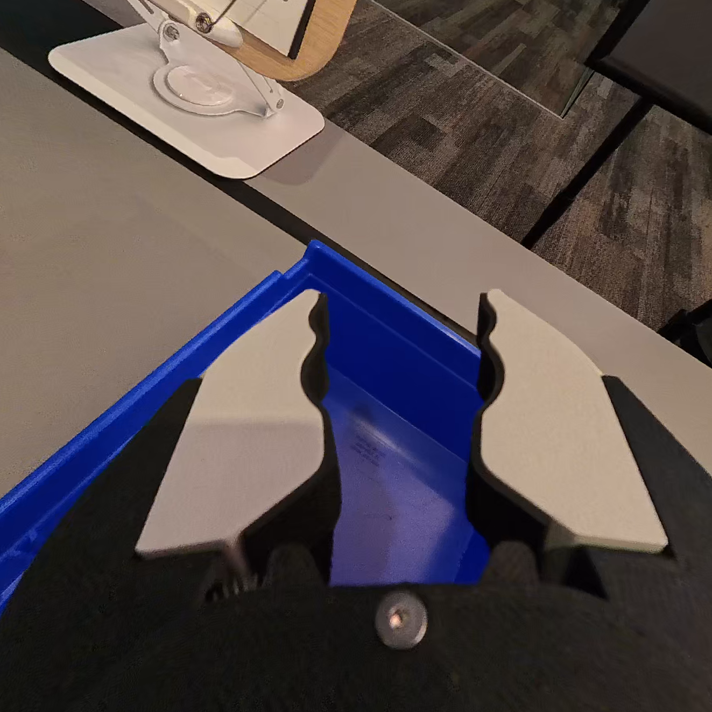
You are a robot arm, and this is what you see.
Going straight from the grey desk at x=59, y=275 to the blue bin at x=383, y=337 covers 9.2 inches.
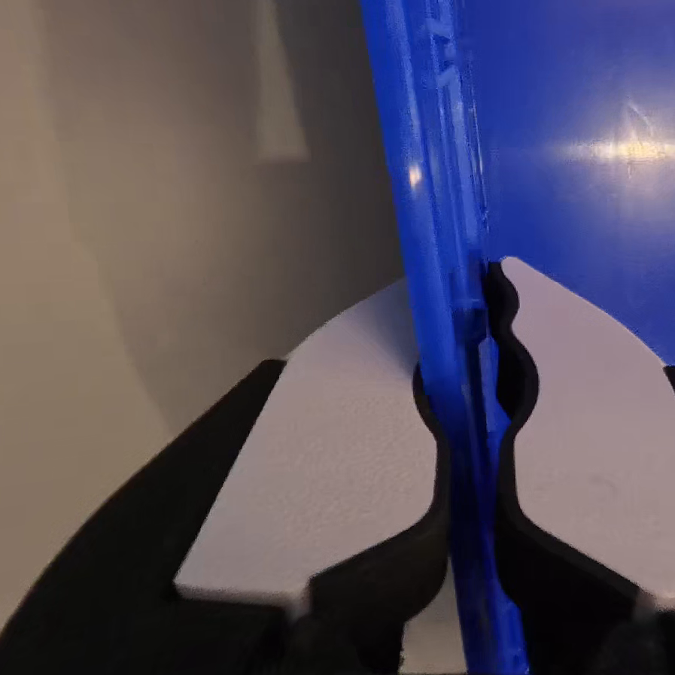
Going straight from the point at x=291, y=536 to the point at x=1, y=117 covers 6.5 inches.
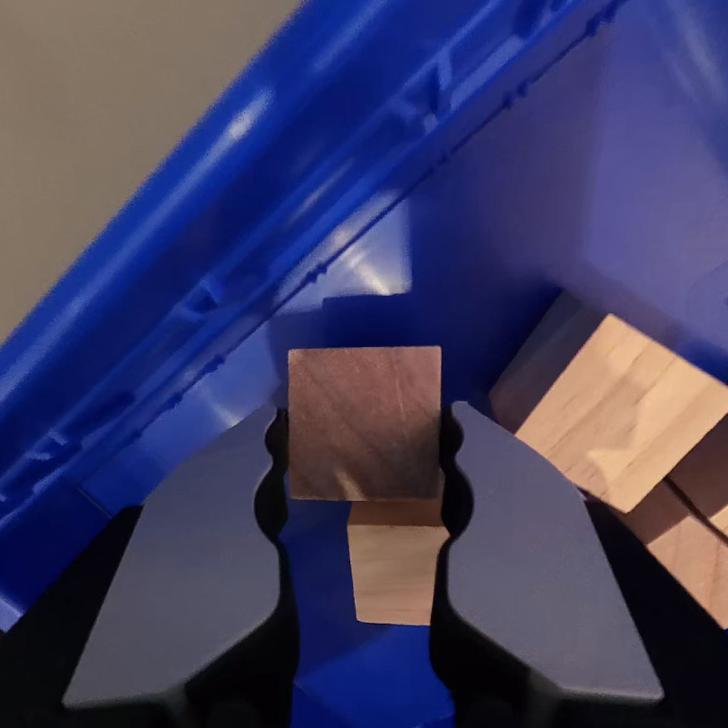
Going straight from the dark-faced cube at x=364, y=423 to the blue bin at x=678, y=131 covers 4.3 inches.
